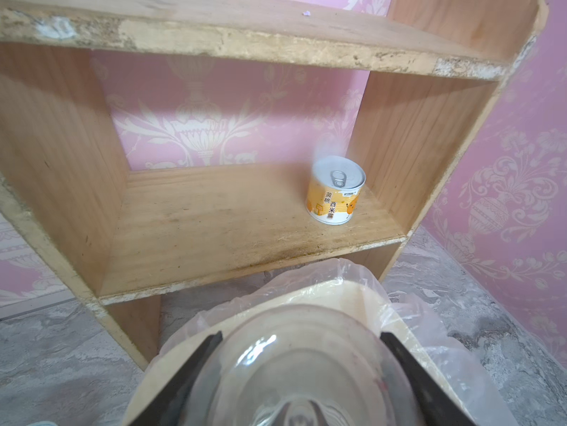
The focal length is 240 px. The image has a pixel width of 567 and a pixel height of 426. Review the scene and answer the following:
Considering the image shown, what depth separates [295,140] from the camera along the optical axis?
0.463 meters

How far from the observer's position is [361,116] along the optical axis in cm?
40.3

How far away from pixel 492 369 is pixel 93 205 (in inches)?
26.39

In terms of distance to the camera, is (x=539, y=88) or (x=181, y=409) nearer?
(x=181, y=409)

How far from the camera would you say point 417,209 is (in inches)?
12.26

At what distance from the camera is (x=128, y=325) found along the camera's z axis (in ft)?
1.007

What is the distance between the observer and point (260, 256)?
292 mm

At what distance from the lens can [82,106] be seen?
9.93 inches

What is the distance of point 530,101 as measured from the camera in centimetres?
45.4

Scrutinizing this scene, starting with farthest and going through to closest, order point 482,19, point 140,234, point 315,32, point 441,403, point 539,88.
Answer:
1. point 539,88
2. point 140,234
3. point 482,19
4. point 315,32
5. point 441,403

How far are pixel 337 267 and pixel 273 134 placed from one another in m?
0.290

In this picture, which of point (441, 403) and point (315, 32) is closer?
point (441, 403)

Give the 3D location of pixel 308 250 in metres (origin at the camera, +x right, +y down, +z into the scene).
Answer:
(0.033, 0.045, 0.304)

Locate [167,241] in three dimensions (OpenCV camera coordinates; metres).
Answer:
(-0.135, 0.031, 0.295)

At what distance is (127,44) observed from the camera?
0.124 m

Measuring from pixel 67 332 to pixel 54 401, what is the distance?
0.095 metres

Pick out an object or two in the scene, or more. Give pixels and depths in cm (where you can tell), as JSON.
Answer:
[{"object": "clear jar", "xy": [295, 368]}, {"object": "yellow-and-white tin", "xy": [335, 194], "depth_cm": 30.5}]

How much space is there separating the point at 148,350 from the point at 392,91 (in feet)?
1.639
